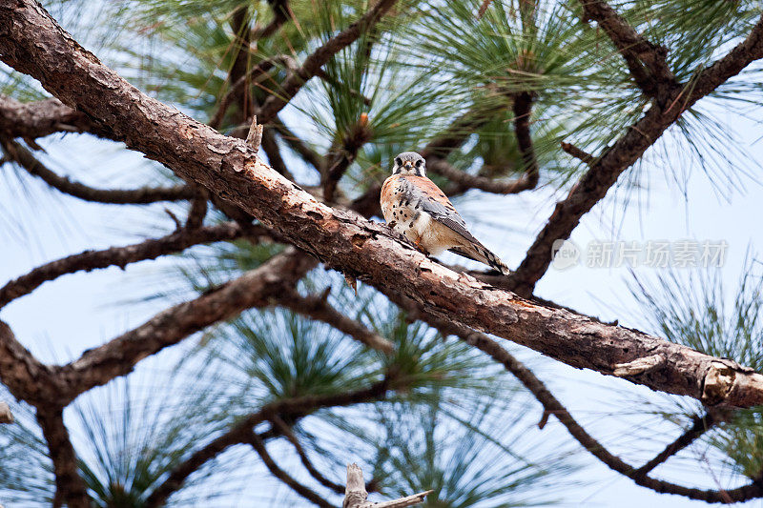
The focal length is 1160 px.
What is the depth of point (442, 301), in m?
1.280
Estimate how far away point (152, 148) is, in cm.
137.2
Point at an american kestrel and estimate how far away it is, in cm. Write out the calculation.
Location: (428, 213)
Edges: (390, 176), (506, 274)
Size in pixels = √((506 − 390)² + (274 − 176)²) = 152 px
Actual size ≈ 20.0 cm
Distance = focal length × actual size / size in pixels = 1160 × 20.0 / 152 = 152.6 cm
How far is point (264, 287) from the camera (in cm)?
193.8
